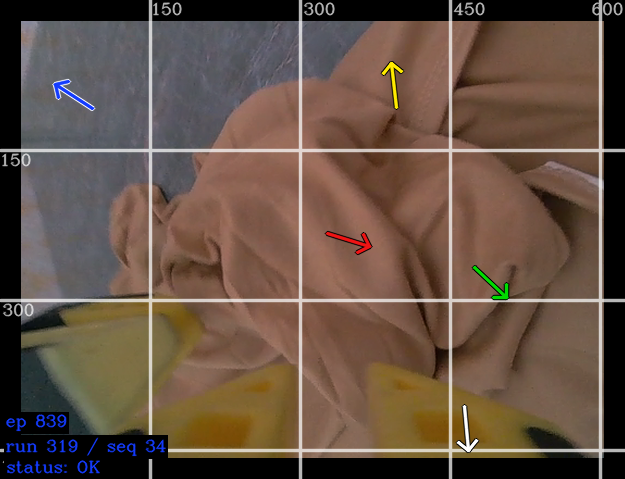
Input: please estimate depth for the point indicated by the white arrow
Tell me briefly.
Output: Depth: 0.059 m.
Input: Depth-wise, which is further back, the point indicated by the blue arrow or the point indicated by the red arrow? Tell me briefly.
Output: Farther: the point indicated by the blue arrow
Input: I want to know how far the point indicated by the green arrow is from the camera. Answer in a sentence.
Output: I'd estimate 0.143 m.
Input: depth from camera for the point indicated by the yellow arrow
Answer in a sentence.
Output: I'd say 0.161 m.
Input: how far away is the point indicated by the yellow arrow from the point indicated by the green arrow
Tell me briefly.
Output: About 0.097 m apart.
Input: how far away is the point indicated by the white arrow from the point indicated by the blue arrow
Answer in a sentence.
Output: It's about 0.637 m.
